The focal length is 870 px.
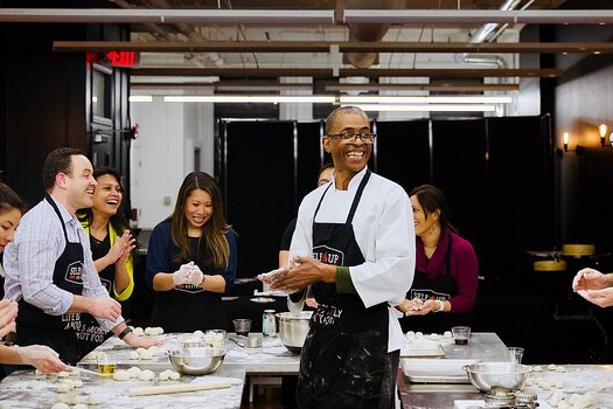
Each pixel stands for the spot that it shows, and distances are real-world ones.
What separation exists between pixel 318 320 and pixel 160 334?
4.81 ft

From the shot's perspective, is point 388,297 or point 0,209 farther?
point 0,209

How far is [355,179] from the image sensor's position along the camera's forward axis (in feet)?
10.4

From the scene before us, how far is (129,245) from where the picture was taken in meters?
4.80

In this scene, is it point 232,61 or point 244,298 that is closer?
point 244,298

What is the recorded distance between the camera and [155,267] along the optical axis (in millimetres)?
4694

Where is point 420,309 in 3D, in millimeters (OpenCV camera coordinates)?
(558, 510, 4240)

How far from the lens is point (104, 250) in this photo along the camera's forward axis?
4.97 meters

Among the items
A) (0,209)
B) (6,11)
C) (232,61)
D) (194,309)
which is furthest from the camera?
(232,61)

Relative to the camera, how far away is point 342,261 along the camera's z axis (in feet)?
10.1

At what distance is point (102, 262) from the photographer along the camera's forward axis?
4.78 meters

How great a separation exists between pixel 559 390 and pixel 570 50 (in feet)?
17.9

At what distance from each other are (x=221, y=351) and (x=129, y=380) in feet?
1.20

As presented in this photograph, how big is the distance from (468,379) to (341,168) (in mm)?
906

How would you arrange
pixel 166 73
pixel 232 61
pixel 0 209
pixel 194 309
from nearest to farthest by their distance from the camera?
1. pixel 0 209
2. pixel 194 309
3. pixel 166 73
4. pixel 232 61

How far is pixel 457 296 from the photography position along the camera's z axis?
4896 mm

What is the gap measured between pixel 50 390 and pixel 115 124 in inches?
293

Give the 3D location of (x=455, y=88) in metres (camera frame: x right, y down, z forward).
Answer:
(1.99, -1.55, 11.52)

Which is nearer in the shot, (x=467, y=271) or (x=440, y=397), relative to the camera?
(x=440, y=397)

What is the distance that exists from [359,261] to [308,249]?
269 mm

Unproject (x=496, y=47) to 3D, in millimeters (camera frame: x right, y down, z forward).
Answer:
(1767, -1458, 8010)

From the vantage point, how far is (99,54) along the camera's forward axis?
965 centimetres

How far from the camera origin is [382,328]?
3030 millimetres
